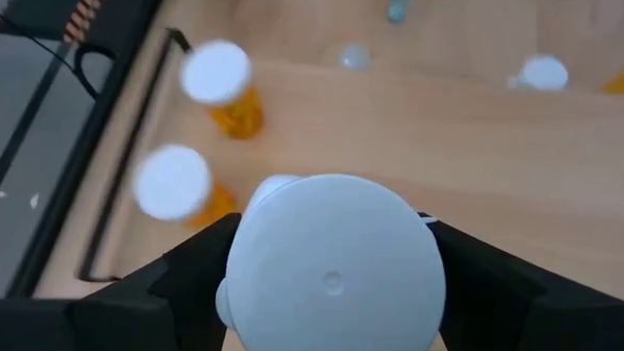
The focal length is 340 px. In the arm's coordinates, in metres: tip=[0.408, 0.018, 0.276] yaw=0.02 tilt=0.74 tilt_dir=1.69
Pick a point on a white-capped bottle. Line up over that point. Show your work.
White-capped bottle: at (336, 269)
Spot straight below the gripper: (325, 231)
Offset right in the image ~ 0.002 m
Offset up in the image ~ -0.017 m
Image right, in the arm's axes = (cos(yaw), sin(yaw)) = (cos(0.02), sin(0.02)) = (1.000, 0.020)
Image up, in the arm's axes = (-sin(yaw), cos(yaw)) = (-0.020, 1.000)
Move = offset right * image right + offset up * image up = 0.002 * (1.000, 0.020) + (-0.017) * (-0.020, 1.000) = (0.002, -0.017) m
Target = tip + move = (0.408, 0.018) + (0.002, -0.017) = (0.410, 0.001) m
Length of the move = sqrt(0.002**2 + (-0.017)**2) = 0.017 m
Lined up to begin with (within 0.02 m)? 0.017 < 0.02, so yes
